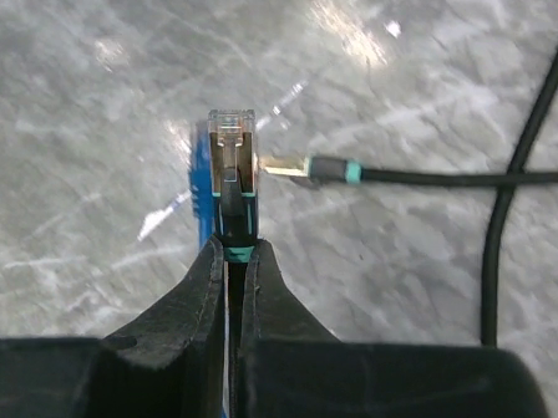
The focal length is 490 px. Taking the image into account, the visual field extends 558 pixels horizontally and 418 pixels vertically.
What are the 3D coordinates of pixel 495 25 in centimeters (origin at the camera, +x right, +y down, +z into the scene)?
(8.7, -7.4, 19.8)

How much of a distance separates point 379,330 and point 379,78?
0.362ft

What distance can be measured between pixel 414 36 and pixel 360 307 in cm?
11.9

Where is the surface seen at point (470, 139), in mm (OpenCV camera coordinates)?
(79, -29, 206)

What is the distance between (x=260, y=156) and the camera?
22.2 centimetres

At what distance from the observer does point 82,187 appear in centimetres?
24.0

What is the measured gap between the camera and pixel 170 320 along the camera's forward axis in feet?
0.28

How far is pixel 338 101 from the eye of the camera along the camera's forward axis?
213mm

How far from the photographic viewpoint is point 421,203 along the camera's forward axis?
8.35 inches

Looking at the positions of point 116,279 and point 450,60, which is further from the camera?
point 116,279

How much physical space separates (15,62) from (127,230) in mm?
103

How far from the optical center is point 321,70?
212 mm

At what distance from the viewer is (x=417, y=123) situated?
0.21 m

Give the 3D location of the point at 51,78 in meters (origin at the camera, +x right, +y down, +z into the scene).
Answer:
(-0.113, -0.065, 0.236)

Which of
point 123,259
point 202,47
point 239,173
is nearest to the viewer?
point 239,173

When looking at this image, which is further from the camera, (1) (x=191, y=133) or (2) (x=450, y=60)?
(1) (x=191, y=133)

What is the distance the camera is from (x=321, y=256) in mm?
223

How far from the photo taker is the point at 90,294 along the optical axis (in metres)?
0.25

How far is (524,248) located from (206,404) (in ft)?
0.58

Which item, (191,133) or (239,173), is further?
(191,133)

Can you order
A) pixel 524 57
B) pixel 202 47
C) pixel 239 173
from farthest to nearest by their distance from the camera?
pixel 202 47 → pixel 524 57 → pixel 239 173

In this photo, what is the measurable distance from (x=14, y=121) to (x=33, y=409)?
0.25m

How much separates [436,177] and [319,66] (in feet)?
0.23
